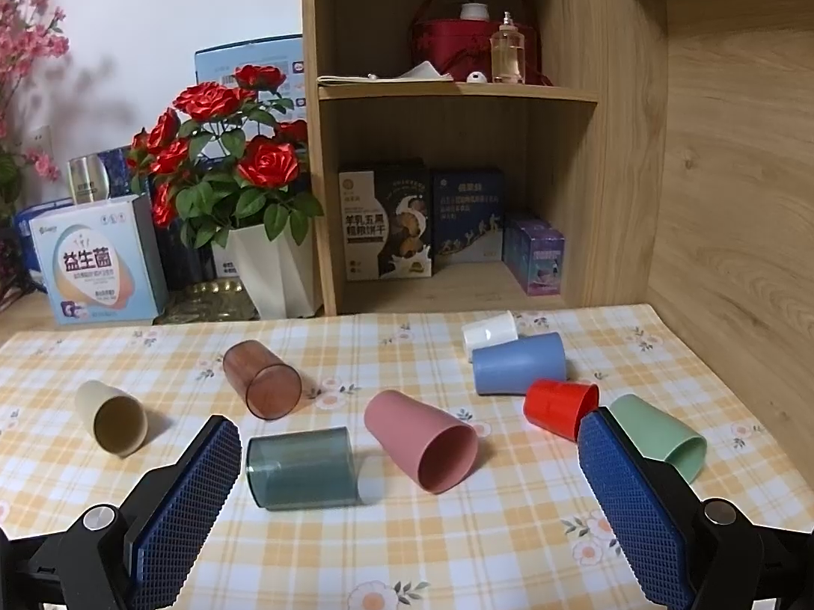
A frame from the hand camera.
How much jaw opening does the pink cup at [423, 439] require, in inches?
About 2.6 in.
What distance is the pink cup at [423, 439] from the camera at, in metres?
Approximately 0.382 m.
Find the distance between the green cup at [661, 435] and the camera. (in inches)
14.3 in, roughly.
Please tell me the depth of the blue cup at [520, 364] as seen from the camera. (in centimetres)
About 51.0 cm from the camera.
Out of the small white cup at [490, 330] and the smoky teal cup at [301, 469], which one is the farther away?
The small white cup.
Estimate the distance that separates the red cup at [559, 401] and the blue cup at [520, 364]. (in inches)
Looks like 3.0 in.
